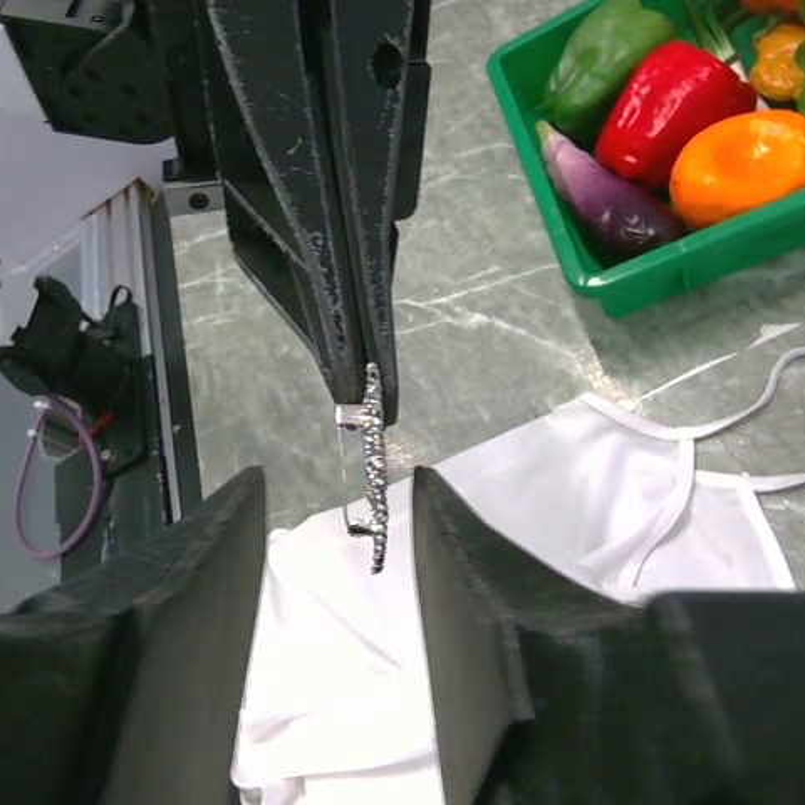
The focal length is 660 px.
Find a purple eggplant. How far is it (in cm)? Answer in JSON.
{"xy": [624, 218], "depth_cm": 41.2}
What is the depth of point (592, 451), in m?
0.40
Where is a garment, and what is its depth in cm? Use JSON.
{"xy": [594, 487], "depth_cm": 39.2}
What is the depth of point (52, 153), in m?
0.76
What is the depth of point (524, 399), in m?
0.44
